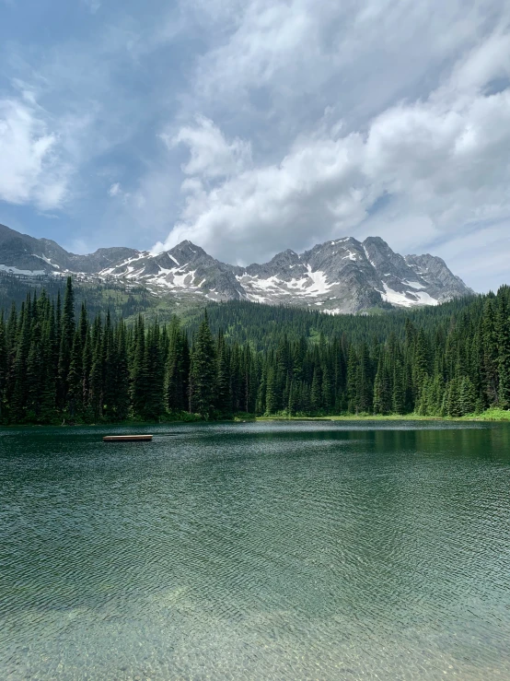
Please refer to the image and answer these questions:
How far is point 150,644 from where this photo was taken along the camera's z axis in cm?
1316

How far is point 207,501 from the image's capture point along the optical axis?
30750mm

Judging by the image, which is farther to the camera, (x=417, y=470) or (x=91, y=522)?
(x=417, y=470)

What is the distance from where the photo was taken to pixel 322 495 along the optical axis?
1277 inches

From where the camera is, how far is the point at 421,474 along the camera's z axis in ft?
133

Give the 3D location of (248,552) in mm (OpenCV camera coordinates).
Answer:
(-321, 9842, 20812)

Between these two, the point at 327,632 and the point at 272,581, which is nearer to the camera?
the point at 327,632

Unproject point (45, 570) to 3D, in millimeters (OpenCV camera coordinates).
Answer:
(-8843, 9718, 18906)

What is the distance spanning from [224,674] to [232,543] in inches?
419

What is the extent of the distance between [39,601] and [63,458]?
3831cm

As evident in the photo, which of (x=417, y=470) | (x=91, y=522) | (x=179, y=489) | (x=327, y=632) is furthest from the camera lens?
(x=417, y=470)

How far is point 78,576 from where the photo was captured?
60.1 feet

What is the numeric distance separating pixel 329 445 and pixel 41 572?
51.5m

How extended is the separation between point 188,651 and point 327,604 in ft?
17.5

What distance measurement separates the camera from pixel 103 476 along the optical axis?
133 feet

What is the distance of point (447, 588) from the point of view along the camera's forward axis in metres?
17.2

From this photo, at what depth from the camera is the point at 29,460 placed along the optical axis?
4962 cm

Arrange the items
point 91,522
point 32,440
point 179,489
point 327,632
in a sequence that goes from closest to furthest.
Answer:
point 327,632 → point 91,522 → point 179,489 → point 32,440

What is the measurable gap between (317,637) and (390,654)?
217 centimetres

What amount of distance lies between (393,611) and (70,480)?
31058mm

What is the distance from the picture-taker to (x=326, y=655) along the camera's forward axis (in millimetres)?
12375

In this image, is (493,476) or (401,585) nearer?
(401,585)

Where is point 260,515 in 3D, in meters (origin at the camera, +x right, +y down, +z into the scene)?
(0.36, 10.59, 27.11)
